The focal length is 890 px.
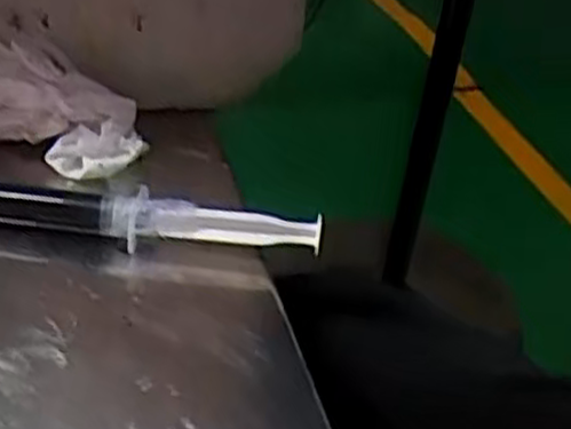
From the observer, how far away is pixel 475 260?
4.624 ft

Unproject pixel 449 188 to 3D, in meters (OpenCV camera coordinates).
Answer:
(0.239, -0.038, 1.333)

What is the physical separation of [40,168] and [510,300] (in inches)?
45.46

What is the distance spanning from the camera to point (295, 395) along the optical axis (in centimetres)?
30.2

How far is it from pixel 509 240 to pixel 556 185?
2.226ft

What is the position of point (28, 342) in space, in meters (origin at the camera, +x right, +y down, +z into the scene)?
(-0.090, 0.045, 0.307)

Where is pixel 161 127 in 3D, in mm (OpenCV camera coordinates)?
(-59, -42, 427)

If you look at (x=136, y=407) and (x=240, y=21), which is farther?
(x=240, y=21)

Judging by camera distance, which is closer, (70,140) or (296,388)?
(296,388)

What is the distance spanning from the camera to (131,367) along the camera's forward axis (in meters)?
0.302

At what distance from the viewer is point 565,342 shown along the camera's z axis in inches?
57.88

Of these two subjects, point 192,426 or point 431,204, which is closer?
point 192,426

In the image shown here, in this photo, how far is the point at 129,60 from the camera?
0.425 meters

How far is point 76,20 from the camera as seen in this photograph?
40.5 cm

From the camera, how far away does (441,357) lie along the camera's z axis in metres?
0.374

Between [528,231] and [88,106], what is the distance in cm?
109.9

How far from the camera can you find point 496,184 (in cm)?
139.6

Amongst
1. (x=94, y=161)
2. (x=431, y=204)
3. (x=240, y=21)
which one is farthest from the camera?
(x=431, y=204)

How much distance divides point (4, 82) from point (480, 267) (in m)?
1.119

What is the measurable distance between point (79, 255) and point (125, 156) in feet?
0.181

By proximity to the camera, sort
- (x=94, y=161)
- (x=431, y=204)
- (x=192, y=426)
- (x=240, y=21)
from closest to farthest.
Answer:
(x=192, y=426), (x=94, y=161), (x=240, y=21), (x=431, y=204)

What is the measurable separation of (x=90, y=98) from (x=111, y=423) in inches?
6.70

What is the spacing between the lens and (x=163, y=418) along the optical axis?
0.287 metres
